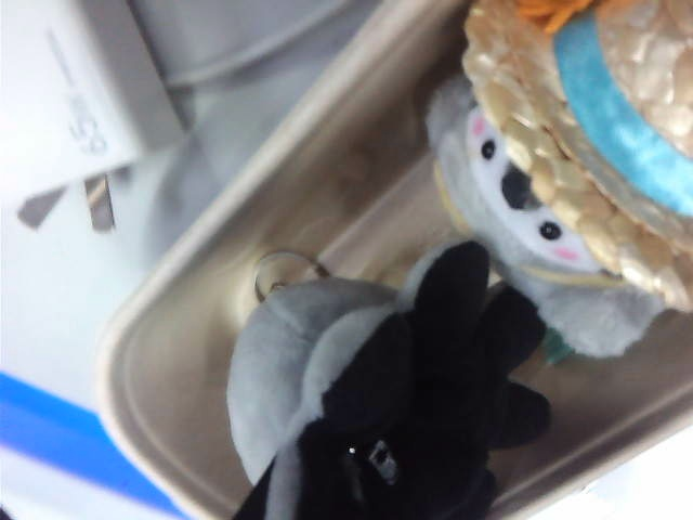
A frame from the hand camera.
Depth of the spot at pixel column 22, row 479 from the viewer? Give it in centimeters. Approximately 21.1 cm.
Depth of the spot at pixel column 475, row 364 from the viewer? Give it in centimeters. Approximately 9.9 cm.
Depth of the spot at pixel column 62, row 193 from the viewer? Give it in centimeters. Approximately 12.7 cm.
Depth of the spot at pixel column 42, row 21 from the viewer? Give it in centimeters. Approximately 10.3 cm.
Depth of the spot at pixel column 271, row 65 from the viewer? Give it in centimeters. Approximately 13.5 cm.
Depth of the spot at pixel column 130, row 328 from the viewer? Give it in centimeters. Approximately 11.7 cm.
please estimate depth for the spot at pixel column 526, row 431
Give it in centimeters. Approximately 12.6 cm.
Any idea how far the spot at pixel column 526, row 431 is from the spot at pixel column 62, row 193? Give it in centimeters. Approximately 13.4 cm.
